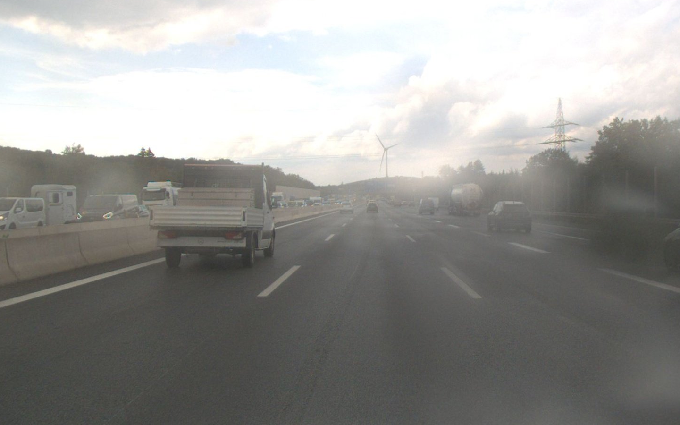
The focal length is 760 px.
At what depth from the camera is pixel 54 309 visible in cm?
1071

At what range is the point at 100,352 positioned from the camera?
7.77m

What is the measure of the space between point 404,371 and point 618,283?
8597 mm

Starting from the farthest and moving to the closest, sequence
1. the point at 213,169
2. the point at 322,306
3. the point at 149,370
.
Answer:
the point at 213,169 → the point at 322,306 → the point at 149,370

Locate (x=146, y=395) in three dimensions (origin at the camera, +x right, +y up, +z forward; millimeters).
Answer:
(-1506, -1350, 6075)

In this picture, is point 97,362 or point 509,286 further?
point 509,286

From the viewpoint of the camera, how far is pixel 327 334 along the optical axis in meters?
8.76

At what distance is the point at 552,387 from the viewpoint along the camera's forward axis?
607 cm

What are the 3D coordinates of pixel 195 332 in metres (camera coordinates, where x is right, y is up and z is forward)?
(-1.65, -1.30, 8.87)

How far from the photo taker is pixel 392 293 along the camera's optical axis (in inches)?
504

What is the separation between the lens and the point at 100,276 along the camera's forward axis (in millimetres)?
15480

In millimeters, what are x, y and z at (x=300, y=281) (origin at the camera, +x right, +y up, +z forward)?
(-749, -1243, 14567)

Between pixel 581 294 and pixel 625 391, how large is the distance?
21.6 ft

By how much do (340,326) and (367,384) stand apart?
2900 mm

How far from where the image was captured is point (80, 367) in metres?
7.03

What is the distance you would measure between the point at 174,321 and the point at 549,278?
818 centimetres

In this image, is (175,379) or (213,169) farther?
(213,169)

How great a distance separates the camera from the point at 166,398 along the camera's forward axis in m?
5.92

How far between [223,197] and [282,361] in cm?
984

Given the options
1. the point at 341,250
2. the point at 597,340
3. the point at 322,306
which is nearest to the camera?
the point at 597,340

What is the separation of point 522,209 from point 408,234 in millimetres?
7442

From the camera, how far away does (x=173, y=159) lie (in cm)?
1754

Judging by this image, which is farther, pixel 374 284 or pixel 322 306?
pixel 374 284
